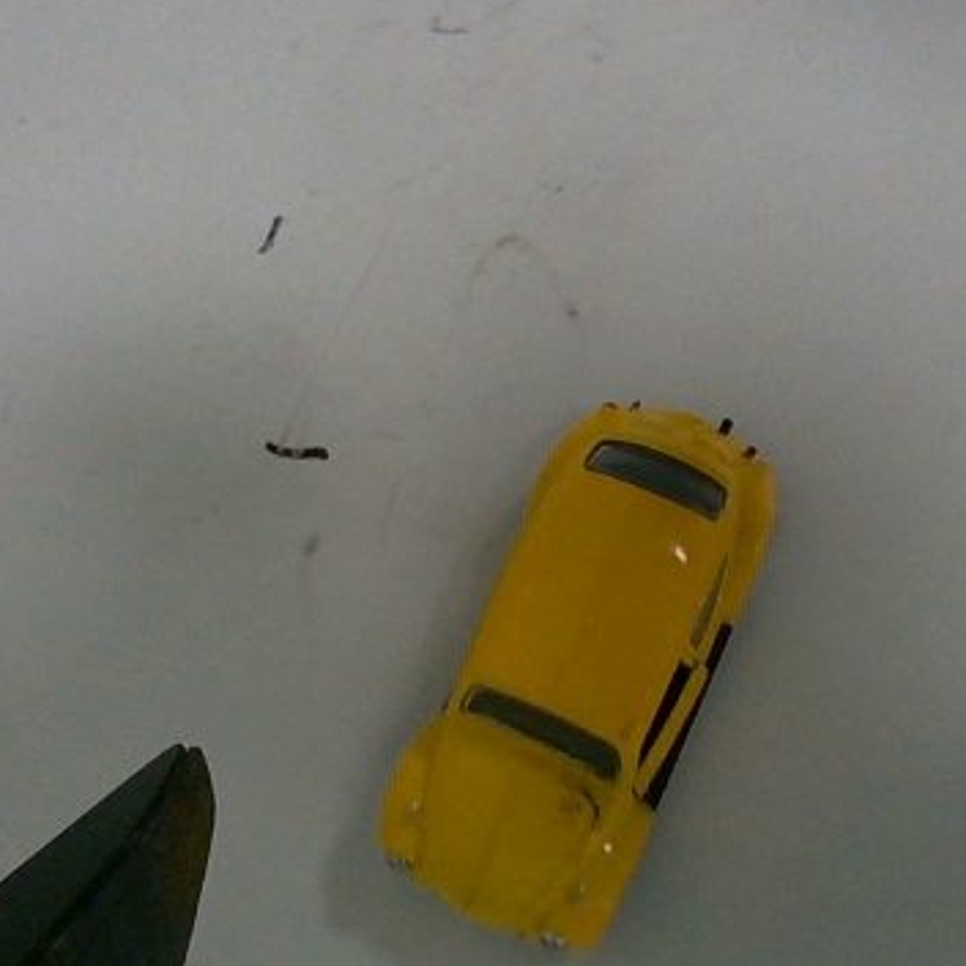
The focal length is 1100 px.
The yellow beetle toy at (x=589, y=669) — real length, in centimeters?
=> Based on the photo, the length of the yellow beetle toy at (x=589, y=669) is estimated at 9.5 cm.
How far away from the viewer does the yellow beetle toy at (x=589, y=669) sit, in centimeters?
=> In this image, the depth of the yellow beetle toy at (x=589, y=669) is roughly 17.4 cm.
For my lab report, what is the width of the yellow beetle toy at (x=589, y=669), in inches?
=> The yellow beetle toy at (x=589, y=669) has a width of 1.6 in.
